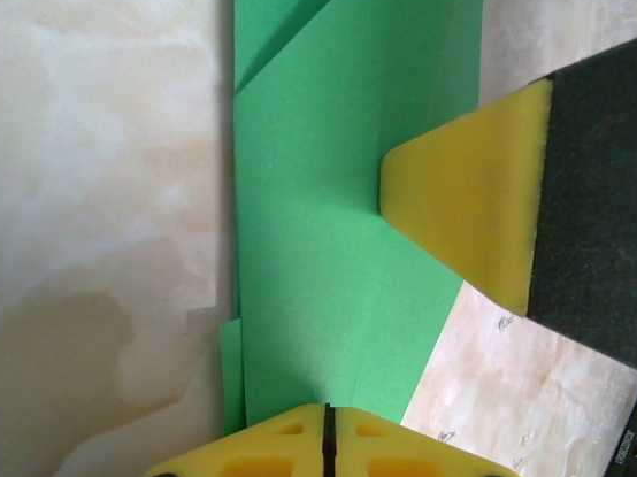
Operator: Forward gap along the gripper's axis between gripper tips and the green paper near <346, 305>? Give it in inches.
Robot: 0.7 in
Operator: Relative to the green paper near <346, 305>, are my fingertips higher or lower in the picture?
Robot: lower
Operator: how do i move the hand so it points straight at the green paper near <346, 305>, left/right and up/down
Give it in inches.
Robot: right by 0.1 in, then up by 0.7 in
